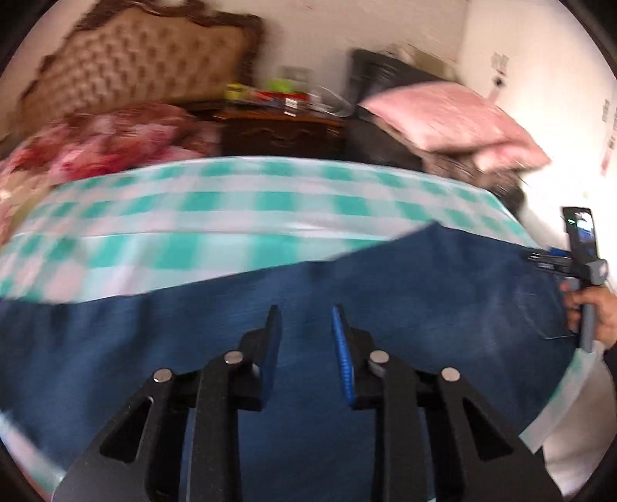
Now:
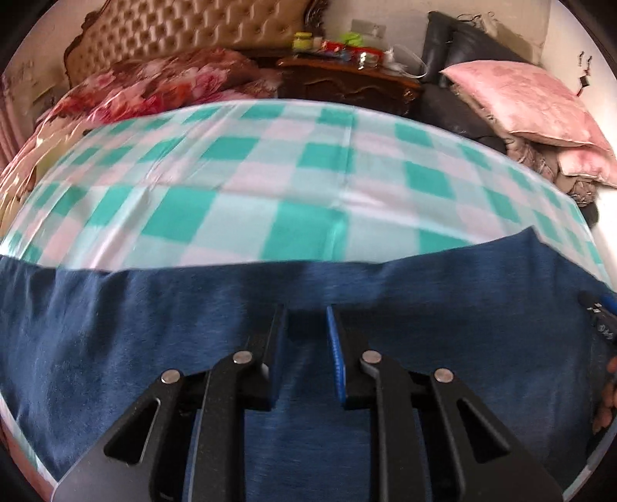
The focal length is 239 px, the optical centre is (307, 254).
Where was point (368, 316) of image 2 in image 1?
[326, 290]
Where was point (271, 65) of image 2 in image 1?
[209, 118]
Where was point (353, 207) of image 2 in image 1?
[302, 232]
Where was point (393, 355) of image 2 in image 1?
[347, 309]
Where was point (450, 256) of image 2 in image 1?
[372, 249]
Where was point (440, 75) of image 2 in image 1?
[359, 109]
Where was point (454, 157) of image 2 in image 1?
[373, 184]
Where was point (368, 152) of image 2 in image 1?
[305, 193]
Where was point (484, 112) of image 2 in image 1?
[401, 137]
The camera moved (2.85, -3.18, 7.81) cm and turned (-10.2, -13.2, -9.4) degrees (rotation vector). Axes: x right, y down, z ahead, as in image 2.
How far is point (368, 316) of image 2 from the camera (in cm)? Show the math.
Same point in image 1: (326, 290)
Lens distortion: small
Corrected for the turn = (326, 290) rotated by (10.2, 13.2, 9.4) degrees = (380, 255)
Shift in y = 255 - 316 = -61 px
Pixels from centre = 255 - 254 = 1 px
Depth = (focal length · move down - pixels from centre · move ahead) / shift = (239 · (-3.18) - 1 · 7.81) / (-61) = (-760.02 - 7.81) / (-61) = -767.83 / (-61) = 12.6 cm
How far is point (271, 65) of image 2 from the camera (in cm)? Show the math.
Same point in image 1: (209, 118)
Lens distortion: too large to triangulate
Depth ≈ 92.4 cm
